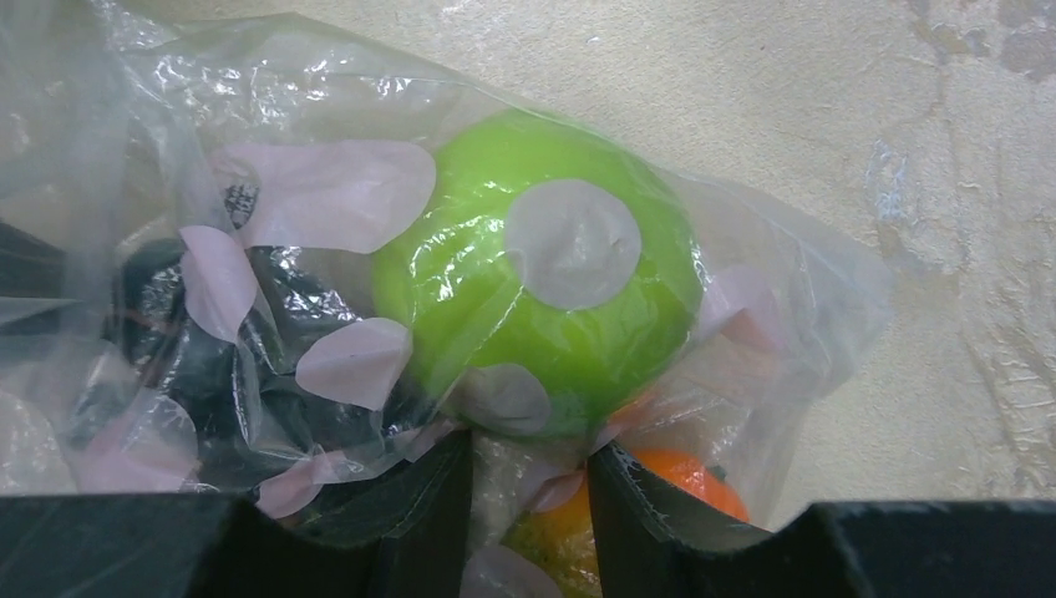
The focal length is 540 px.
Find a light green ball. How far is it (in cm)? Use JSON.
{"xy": [548, 287], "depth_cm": 10.6}
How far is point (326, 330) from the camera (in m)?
0.11
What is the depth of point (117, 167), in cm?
13.2
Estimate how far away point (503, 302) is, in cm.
10.5
